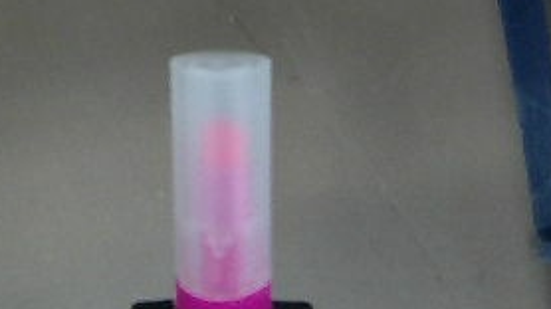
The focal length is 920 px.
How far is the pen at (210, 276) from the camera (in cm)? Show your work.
Actual span ~ 1.5 cm
Edges: (177, 276), (270, 276)
Span in the image = 270 - 177 = 93 px
Depth = focal length * actual span / span in the image = 920 * 1.5 / 93 = 14.8 cm
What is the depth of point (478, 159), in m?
0.22
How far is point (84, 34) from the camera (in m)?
0.22
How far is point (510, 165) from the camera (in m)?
0.22
